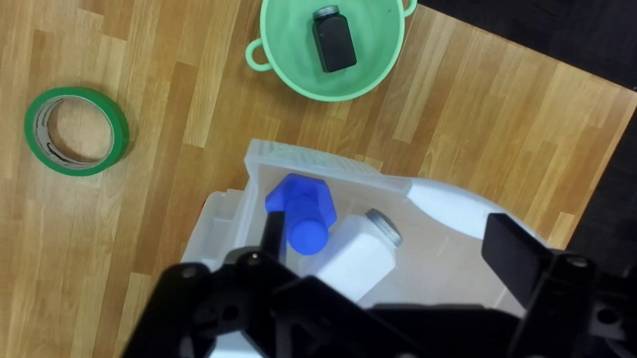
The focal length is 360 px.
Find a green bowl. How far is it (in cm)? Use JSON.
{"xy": [380, 50], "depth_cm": 44.0}
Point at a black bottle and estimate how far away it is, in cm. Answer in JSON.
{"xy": [335, 43], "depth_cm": 41.0}
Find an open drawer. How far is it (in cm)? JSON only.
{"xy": [319, 161], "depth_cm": 19.5}
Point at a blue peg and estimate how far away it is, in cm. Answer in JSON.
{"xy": [304, 213], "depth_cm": 20.4}
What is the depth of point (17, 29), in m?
0.395
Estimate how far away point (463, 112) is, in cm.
49.9
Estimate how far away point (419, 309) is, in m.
0.096
